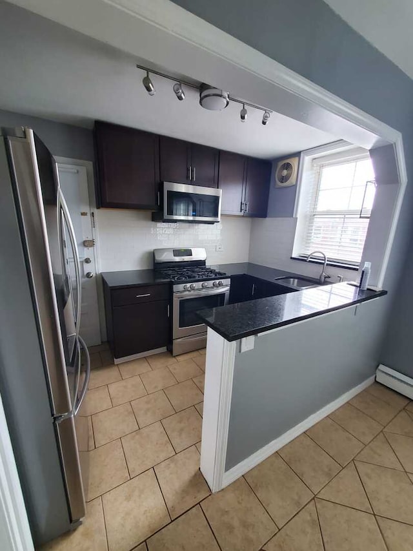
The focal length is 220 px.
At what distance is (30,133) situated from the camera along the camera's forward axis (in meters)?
0.73

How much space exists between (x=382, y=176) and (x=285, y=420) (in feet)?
6.42

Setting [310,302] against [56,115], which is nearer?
[310,302]

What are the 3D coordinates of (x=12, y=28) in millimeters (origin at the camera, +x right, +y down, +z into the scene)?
(-923, -1173, 1042)

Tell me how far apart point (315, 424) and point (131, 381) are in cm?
163

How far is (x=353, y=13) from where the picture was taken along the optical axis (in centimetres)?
98

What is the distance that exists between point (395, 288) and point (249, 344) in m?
1.82

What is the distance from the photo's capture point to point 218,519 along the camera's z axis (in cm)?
115

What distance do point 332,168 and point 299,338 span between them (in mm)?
2216

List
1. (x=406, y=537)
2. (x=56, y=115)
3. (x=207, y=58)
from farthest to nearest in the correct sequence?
(x=56, y=115) → (x=406, y=537) → (x=207, y=58)

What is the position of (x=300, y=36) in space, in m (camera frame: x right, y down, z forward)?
(0.39, -0.99, 0.91)

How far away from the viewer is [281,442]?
1.53m

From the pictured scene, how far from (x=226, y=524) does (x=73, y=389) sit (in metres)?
1.05

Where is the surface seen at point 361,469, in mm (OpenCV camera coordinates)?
(1001, 1254, 1419)

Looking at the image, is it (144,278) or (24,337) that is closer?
(24,337)

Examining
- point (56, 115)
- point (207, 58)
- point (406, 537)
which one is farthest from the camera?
point (56, 115)

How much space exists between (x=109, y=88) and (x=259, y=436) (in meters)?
2.50

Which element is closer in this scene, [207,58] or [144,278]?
[207,58]

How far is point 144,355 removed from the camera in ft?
8.13

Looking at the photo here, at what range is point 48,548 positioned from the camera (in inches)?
40.7

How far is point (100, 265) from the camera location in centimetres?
254

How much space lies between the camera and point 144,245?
2.73 m

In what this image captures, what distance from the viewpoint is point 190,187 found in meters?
2.43
